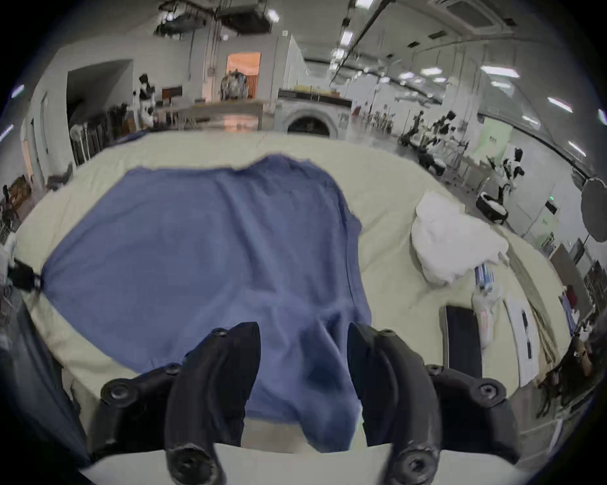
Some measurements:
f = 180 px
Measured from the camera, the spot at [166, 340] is 153mm away.
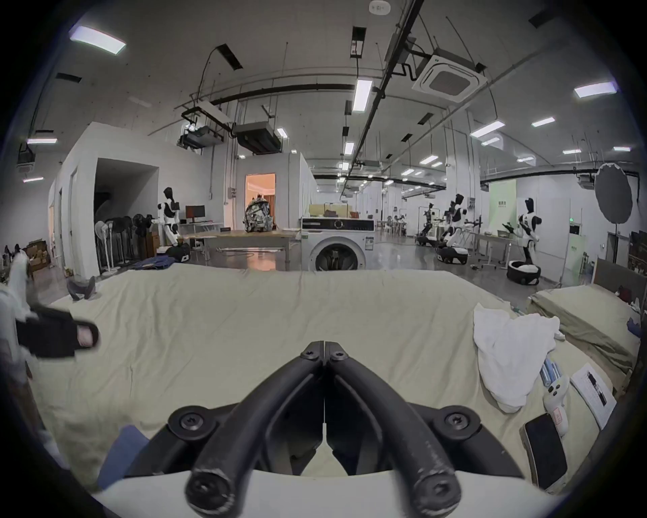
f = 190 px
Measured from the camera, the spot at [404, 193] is 6964mm away.
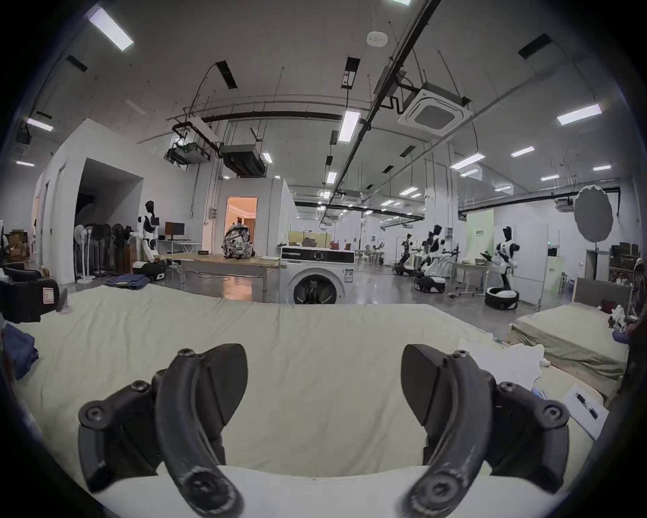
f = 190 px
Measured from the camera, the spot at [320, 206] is 7645mm away.
